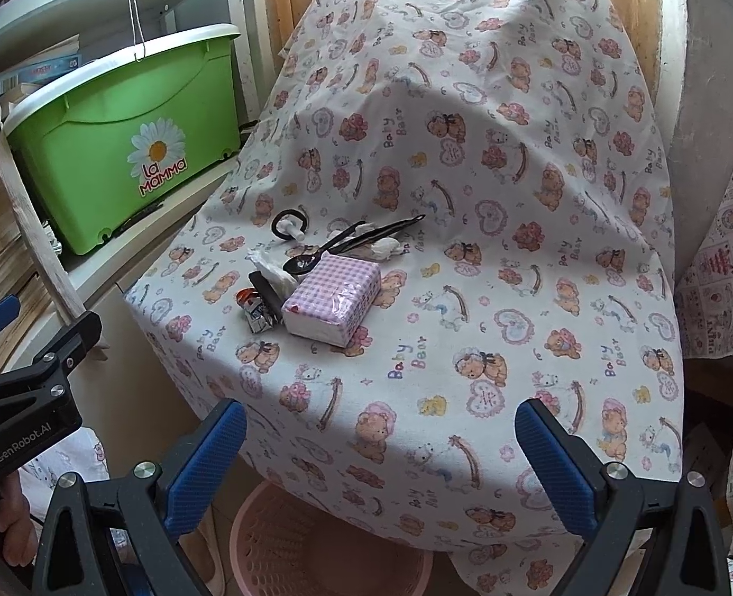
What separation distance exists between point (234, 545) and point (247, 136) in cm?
70.9

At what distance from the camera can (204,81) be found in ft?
1.38

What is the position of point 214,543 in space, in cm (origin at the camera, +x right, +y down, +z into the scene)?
(-29.1, 45.2, 42.8)

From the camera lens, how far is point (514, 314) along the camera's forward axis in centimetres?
24.2

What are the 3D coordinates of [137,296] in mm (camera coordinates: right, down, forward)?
(-265, -3, 308)

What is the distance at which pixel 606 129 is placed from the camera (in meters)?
0.25

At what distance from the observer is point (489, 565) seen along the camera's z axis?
0.746ft

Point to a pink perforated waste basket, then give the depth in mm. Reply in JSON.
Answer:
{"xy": [329, 559], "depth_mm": 416}

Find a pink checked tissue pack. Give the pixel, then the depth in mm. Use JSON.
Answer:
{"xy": [333, 298], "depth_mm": 233}

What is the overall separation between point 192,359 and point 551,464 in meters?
0.29

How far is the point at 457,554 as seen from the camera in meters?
0.26

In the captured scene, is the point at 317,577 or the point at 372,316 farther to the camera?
the point at 317,577

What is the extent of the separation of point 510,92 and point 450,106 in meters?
0.07

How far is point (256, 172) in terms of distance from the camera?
0.41m

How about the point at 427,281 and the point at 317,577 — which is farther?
the point at 317,577

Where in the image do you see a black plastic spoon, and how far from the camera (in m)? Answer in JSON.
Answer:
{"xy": [307, 262], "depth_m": 0.282}

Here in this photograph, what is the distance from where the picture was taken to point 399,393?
0.20m

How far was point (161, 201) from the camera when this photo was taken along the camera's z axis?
1.478ft

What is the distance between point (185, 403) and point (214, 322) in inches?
16.54

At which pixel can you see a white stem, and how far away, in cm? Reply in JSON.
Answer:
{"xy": [286, 228], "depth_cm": 34.7}

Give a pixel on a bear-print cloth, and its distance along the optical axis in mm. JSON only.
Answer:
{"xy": [488, 321], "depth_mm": 241}
